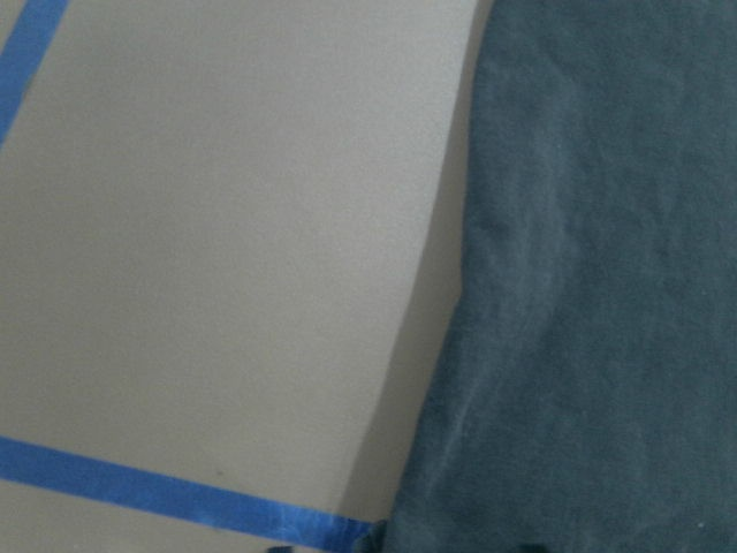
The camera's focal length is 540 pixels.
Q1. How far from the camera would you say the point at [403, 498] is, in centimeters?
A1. 15.9 centimeters.

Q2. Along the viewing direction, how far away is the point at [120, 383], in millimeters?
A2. 147 millimeters.

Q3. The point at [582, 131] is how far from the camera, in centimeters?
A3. 19.6 centimeters.

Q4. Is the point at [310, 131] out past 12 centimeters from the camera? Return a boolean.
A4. True

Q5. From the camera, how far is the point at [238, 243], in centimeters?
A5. 15.9 centimeters.

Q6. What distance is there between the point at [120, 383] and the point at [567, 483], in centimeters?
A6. 13.9 centimeters.

